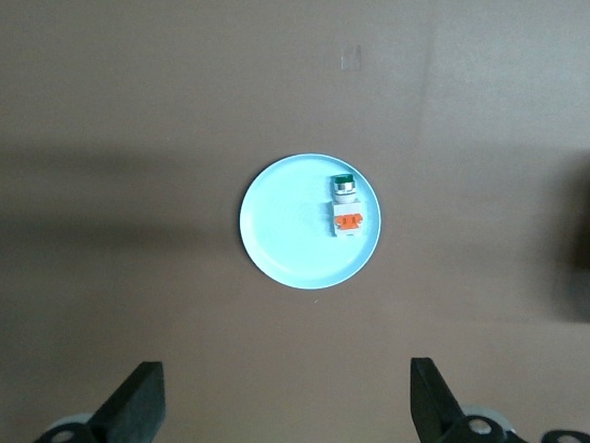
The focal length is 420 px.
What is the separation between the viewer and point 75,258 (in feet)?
1.92

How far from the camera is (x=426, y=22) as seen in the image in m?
0.49

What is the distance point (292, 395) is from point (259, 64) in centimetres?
47.7

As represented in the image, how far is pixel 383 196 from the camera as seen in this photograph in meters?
0.55

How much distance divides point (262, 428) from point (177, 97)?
503 millimetres

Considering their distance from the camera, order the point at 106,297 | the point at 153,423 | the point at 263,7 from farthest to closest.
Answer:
the point at 106,297
the point at 263,7
the point at 153,423

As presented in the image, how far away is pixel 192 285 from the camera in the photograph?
59.3cm

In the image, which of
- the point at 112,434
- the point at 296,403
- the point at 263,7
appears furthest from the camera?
the point at 296,403

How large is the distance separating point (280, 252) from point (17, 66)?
396 millimetres

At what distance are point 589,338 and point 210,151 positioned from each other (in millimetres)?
613

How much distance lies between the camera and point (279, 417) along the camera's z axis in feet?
2.14

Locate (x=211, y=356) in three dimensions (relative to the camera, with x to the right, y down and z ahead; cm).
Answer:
(-12.2, 19.7, 62.3)

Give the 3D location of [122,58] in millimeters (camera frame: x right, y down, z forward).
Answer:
(-209, -198, 513)

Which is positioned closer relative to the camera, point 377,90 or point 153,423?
point 153,423

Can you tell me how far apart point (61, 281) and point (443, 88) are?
57.5cm

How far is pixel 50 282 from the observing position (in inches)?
23.47

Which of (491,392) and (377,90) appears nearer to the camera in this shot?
(377,90)

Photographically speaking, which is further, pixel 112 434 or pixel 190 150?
pixel 190 150

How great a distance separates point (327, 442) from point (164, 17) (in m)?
0.65

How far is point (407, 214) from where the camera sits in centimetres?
55.9

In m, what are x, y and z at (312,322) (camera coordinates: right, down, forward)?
(0.026, 0.145, 0.605)

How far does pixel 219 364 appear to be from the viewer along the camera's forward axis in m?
0.63

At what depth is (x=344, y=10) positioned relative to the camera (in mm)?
492
